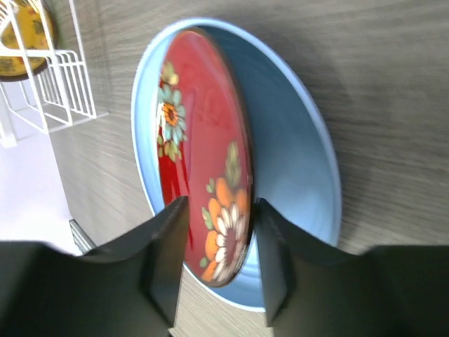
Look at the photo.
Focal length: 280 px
(1) Of two statements, 'the yellow plate @ [12, 70] is left of the centre' and 'the yellow plate @ [12, 70] is right of the centre', which is false, the second or the first?
Solution: The second
(2) Would the horizontal pixel coordinate of the centre be larger than that of the light blue plate @ [297, 177]?
Solution: No
